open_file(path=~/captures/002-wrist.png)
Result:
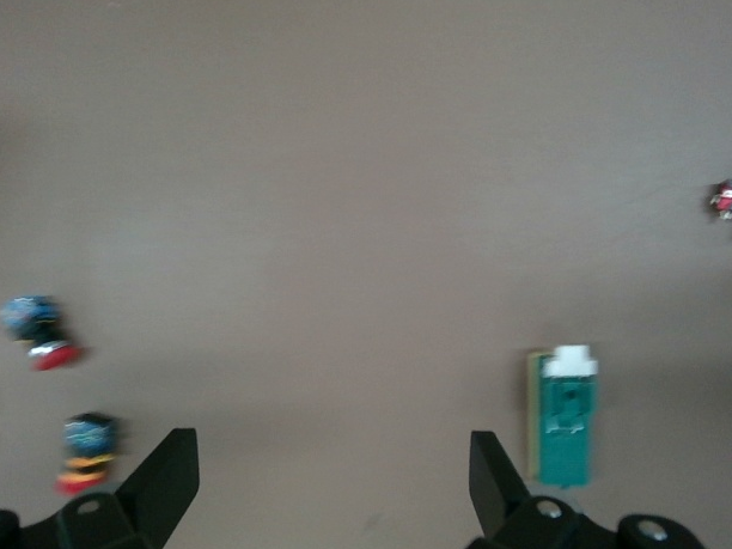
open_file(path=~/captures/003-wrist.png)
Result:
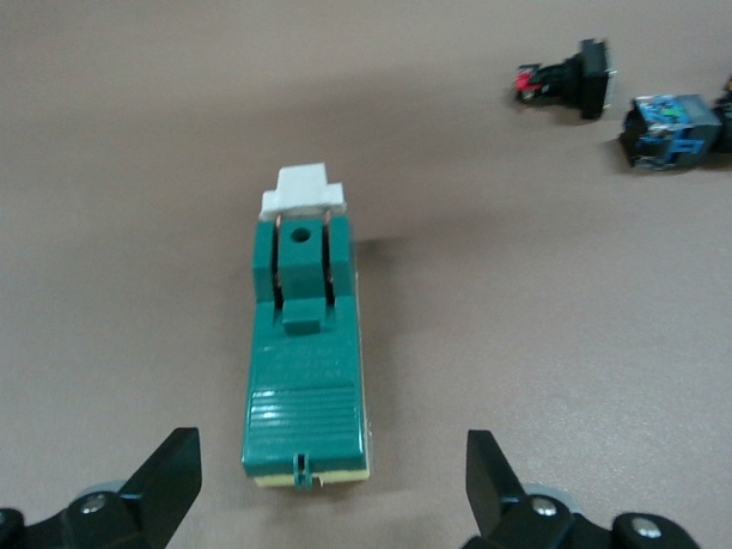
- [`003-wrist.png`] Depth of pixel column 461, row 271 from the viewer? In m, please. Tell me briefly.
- That's 0.246 m.
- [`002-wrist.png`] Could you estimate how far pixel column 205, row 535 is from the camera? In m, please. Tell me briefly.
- 0.481 m.
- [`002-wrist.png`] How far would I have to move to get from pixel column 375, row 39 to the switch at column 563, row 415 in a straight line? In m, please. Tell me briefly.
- Looks like 0.402 m.
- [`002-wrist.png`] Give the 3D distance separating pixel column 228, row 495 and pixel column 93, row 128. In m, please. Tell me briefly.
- About 0.414 m apart.
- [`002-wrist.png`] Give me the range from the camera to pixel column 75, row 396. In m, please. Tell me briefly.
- I'd estimate 0.493 m.
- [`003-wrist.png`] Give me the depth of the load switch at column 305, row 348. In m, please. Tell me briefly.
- The load switch at column 305, row 348 sits about 0.185 m away.
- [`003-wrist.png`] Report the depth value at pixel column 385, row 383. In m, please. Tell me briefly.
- Its depth is about 0.208 m.
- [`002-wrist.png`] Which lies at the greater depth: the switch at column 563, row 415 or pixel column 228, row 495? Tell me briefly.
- It would be pixel column 228, row 495.
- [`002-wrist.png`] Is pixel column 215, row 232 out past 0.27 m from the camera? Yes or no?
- yes
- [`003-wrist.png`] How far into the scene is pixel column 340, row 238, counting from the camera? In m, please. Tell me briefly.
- 0.200 m.
